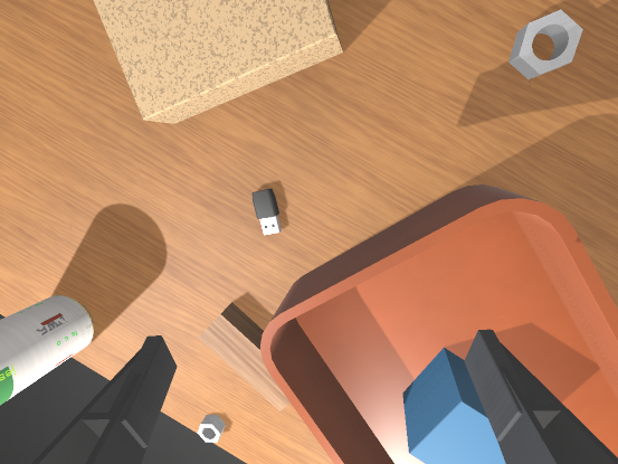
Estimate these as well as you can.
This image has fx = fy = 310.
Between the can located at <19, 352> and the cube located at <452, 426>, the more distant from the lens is the can.
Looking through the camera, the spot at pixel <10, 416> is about 138.0 cm away.
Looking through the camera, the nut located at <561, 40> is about 15.8 cm away.
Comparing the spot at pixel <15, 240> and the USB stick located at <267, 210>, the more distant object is the spot at pixel <15, 240>.
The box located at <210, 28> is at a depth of 17.0 cm.
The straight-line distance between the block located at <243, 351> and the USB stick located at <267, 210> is 10.8 cm.
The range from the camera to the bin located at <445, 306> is 21.2 cm.
